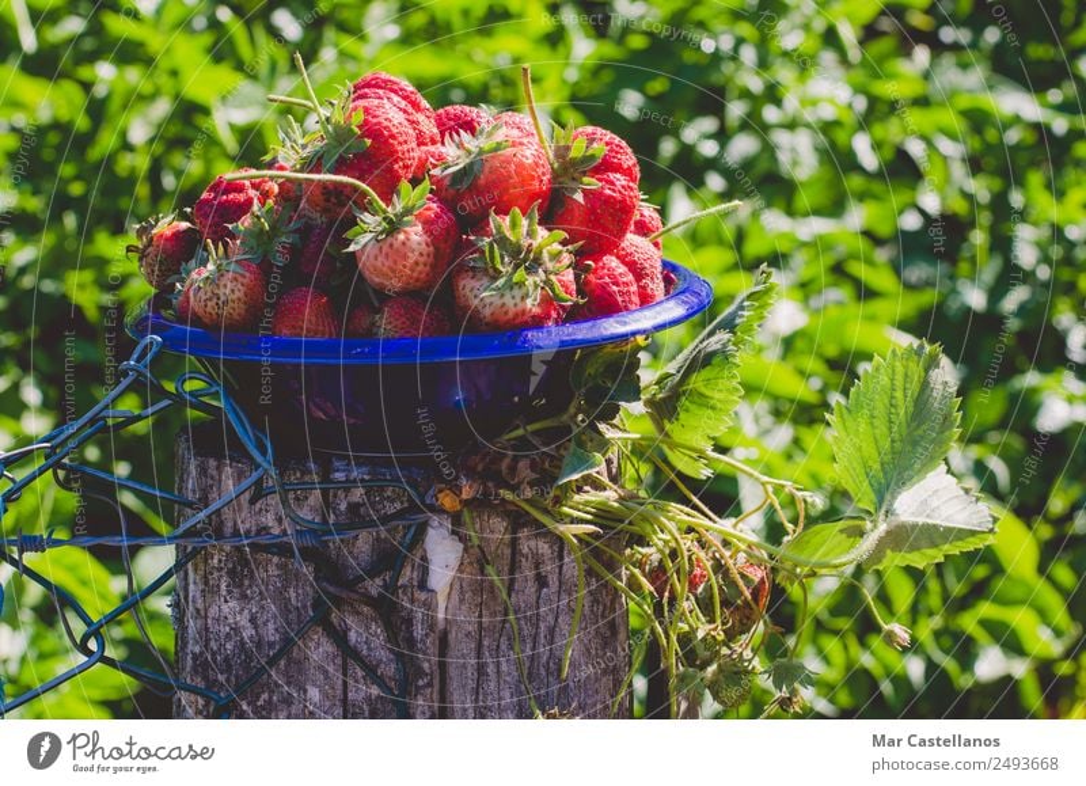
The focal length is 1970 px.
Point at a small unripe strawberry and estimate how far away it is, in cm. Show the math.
Location: (405, 242)
Edges: (368, 281), (441, 204)
Apparent span = sqrt((441 - 368)^2 + (281 - 204)^2) = 106 px
True span ≈ 4.0 cm
Distance = focal length * true span / apparent span = 1970 * 4.0 / 106 = 74.3 cm
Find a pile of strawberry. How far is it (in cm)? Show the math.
Location: (412, 226)
Edges: (130, 250), (656, 213)
Apparent span = sqrt((656 - 130)^2 + (250 - 213)^2) = 527 px
True span ≈ 20.2 cm
Distance = focal length * true span / apparent span = 1970 * 20.2 / 527 = 75.5 cm
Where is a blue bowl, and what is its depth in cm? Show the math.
Location: (409, 375)
Edges: (132, 334), (710, 302)
Apparent span = sqrt((710 - 132)^2 + (334 - 302)^2) = 579 px
True span ≈ 22.1 cm
Distance = focal length * true span / apparent span = 1970 * 22.1 / 579 = 75.2 cm
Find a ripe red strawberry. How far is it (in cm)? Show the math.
Location: (515, 276)
Edges: (459, 316), (564, 238)
Apparent span = sqrt((564 - 459)^2 + (316 - 238)^2) = 131 px
True span ≈ 4.8 cm
Distance = focal length * true span / apparent span = 1970 * 4.8 / 131 = 72.2 cm
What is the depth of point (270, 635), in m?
0.791
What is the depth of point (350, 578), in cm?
77.2
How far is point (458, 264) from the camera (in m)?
0.741
